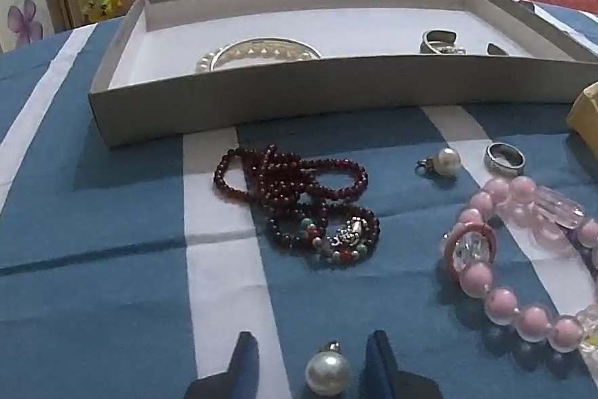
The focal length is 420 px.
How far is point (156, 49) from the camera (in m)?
0.284
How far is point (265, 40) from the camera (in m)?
0.258
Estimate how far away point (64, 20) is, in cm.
166.6
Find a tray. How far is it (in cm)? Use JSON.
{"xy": [365, 22], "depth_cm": 31.4}
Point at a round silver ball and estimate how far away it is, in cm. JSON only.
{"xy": [327, 374], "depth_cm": 11.5}
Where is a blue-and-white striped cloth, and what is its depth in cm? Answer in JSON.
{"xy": [26, 285], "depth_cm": 14.3}
